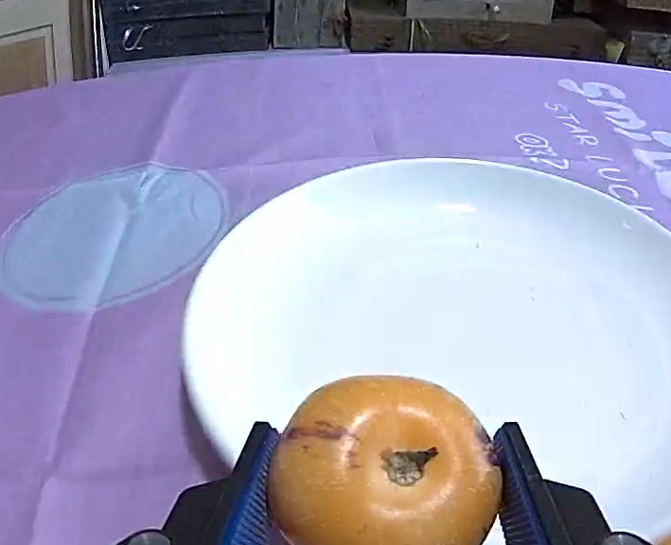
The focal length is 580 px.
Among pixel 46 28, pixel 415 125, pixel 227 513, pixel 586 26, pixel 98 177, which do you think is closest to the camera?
pixel 227 513

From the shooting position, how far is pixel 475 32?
1.216 m

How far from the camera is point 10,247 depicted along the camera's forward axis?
0.353 metres

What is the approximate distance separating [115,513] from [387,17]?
48.00 inches

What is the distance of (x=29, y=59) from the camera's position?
1073mm

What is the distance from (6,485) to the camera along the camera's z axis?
0.718 ft

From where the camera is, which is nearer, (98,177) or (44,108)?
(98,177)

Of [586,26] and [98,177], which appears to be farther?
[586,26]

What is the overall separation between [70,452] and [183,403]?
0.058m

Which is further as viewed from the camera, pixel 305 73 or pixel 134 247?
pixel 305 73

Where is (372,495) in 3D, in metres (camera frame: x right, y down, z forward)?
(0.006, 0.038, 0.094)

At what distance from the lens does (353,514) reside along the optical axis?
9.4 cm

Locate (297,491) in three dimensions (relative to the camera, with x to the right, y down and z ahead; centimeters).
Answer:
(-0.7, 3.9, 9.8)

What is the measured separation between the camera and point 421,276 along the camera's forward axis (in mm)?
308

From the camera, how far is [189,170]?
1.369ft

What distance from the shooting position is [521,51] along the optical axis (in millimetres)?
1246

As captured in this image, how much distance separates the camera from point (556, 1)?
1.238 meters

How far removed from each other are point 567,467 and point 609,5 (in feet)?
4.440

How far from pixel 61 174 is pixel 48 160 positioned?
37 millimetres

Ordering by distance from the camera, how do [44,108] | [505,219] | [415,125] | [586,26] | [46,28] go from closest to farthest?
[505,219] < [415,125] < [44,108] < [46,28] < [586,26]

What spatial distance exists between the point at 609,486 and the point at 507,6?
1242 millimetres

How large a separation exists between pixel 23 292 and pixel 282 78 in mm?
340

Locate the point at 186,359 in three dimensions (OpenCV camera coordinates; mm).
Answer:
(-59, 34, 223)
